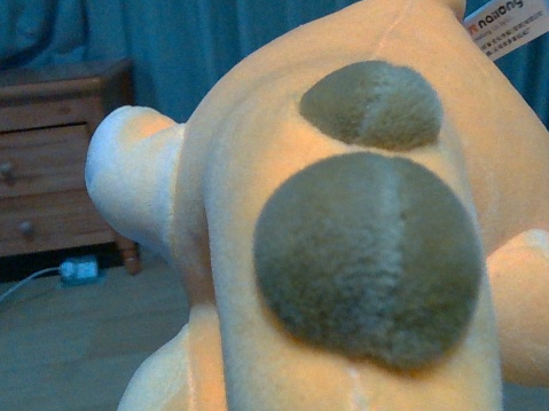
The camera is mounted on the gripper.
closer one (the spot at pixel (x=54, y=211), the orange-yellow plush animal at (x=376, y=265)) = the orange-yellow plush animal at (x=376, y=265)
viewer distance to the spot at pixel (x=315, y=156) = 63 millimeters
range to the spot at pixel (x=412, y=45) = 132 millimeters
